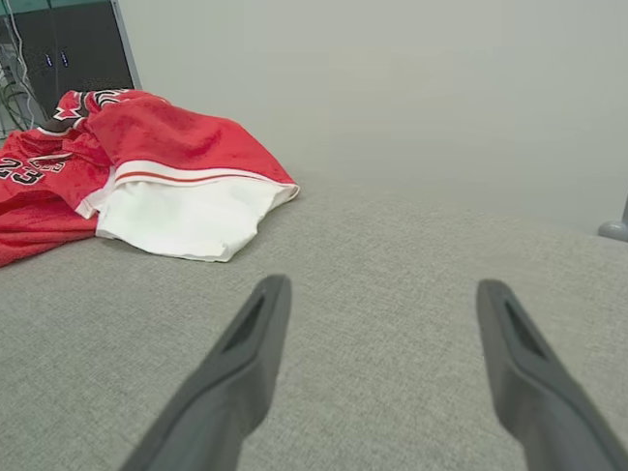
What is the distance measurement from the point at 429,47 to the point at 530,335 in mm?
658

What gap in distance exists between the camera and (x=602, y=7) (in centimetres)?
50.8

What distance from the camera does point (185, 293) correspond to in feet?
1.02

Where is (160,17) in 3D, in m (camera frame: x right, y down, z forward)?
(-0.298, -0.428, 1.014)

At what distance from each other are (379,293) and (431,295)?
1.23 inches

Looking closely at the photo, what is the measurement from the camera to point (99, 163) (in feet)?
1.48

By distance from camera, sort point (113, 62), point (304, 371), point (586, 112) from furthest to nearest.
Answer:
1. point (113, 62)
2. point (586, 112)
3. point (304, 371)

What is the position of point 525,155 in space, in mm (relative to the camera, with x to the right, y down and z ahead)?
(292, -113, 629)

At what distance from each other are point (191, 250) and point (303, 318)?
0.12 meters

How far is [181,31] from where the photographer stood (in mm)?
989

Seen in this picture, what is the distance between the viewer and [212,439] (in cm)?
7.1

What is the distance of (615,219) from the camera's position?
0.58 m

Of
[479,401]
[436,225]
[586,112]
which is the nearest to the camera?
[479,401]

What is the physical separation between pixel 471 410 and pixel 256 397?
0.15 meters

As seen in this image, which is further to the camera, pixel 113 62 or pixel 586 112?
pixel 113 62

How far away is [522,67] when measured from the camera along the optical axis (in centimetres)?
59.1

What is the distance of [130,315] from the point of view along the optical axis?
0.979 ft

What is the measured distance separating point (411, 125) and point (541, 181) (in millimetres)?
214

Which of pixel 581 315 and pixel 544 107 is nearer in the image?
pixel 581 315

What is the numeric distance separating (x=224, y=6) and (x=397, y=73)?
0.36 meters

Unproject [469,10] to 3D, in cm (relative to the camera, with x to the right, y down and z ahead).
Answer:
(20.2, -29.4, 61.0)

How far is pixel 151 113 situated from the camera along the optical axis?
433mm

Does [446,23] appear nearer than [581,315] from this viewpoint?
No
